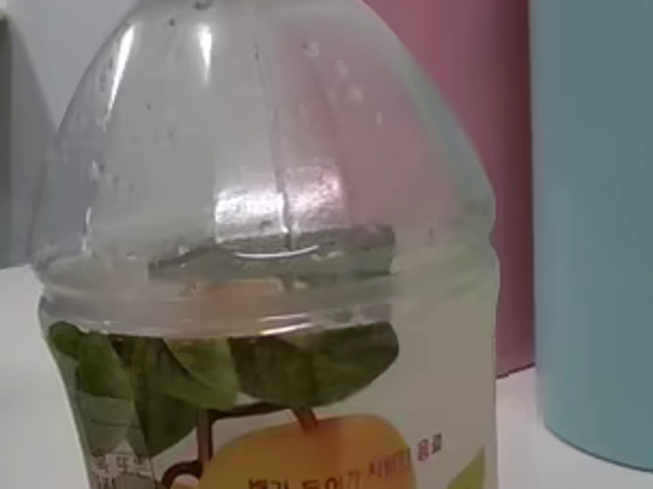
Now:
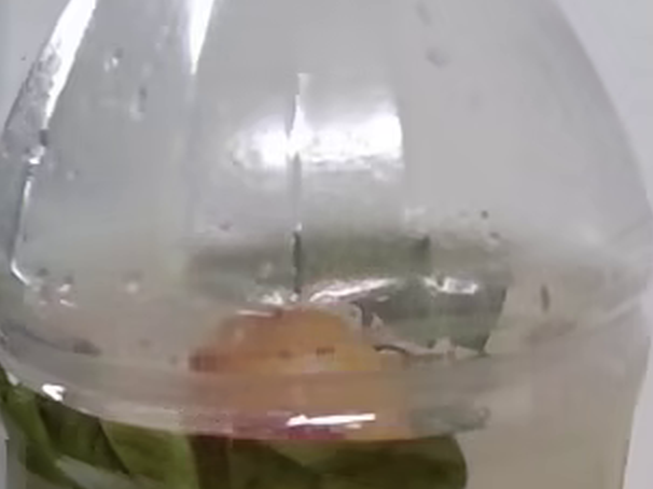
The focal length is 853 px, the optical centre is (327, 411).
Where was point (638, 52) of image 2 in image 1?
out of view
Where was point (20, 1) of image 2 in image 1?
out of view
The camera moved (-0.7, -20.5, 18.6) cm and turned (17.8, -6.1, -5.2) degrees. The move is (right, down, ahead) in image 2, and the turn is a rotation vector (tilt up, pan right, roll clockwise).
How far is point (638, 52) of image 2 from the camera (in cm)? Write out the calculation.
In image 1: out of view, so can't triangulate
Estimated depth ~ 49.6 cm
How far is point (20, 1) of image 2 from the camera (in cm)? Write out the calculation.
In image 1: out of view, so can't triangulate
Estimated depth ~ 200.6 cm
